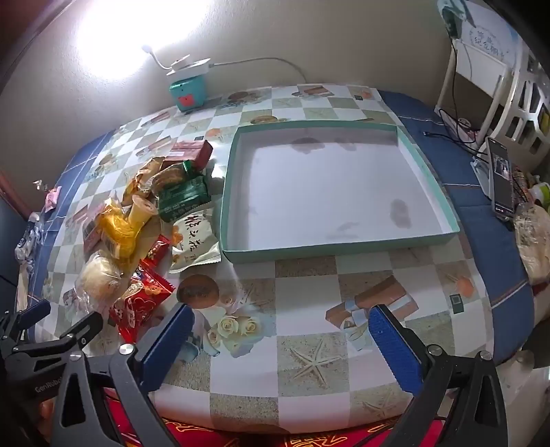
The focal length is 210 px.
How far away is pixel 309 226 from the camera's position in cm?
24.5

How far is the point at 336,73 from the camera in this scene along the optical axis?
0.427 m

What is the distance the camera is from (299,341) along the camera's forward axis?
18.5 cm

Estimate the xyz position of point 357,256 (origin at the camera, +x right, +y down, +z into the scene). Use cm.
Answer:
(8.8, 1.6, 22.6)

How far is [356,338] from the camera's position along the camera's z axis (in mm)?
179

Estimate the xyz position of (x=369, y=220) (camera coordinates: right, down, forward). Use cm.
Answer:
(11.1, -2.6, 24.4)

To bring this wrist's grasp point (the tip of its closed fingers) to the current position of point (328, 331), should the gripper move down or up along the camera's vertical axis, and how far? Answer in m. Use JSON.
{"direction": "down", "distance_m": 0.049}

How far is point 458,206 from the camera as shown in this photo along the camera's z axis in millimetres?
249

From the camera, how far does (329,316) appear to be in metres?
0.194

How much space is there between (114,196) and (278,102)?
0.394 m

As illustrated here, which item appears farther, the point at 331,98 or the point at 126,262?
the point at 331,98

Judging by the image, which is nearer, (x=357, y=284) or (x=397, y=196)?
(x=357, y=284)

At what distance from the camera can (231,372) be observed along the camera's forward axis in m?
0.172

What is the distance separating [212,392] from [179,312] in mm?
129

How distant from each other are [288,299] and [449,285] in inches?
7.93

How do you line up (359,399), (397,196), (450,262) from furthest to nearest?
(397,196) > (450,262) > (359,399)

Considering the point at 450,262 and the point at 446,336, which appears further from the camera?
the point at 450,262

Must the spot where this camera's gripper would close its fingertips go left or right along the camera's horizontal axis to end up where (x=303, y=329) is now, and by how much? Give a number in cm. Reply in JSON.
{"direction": "right", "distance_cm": 2.2}

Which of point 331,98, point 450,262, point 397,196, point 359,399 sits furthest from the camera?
point 331,98

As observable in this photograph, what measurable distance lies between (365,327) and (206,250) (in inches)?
7.37

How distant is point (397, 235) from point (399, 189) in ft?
0.266

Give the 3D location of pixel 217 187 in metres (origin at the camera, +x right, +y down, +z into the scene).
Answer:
(-0.088, -0.079, 0.289)

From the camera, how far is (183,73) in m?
0.350

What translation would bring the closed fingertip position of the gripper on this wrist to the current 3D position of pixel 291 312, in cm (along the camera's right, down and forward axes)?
(1.1, 3.2, 7.2)

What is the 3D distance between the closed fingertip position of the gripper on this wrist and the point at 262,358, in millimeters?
90

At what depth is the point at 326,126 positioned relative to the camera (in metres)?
0.314

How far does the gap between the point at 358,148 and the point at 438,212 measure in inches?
6.51
